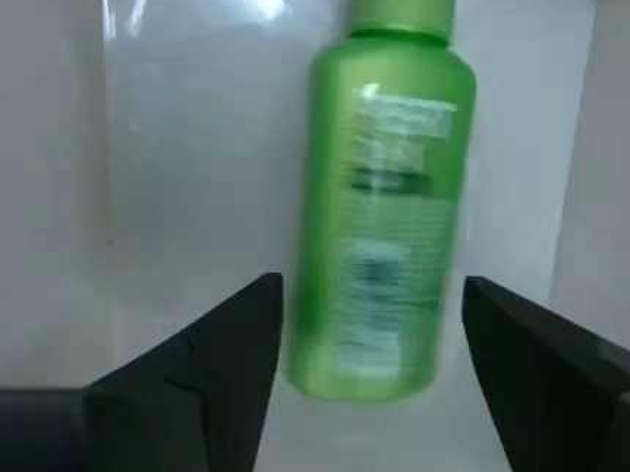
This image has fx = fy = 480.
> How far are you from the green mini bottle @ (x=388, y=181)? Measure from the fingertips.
approx. 27 millimeters
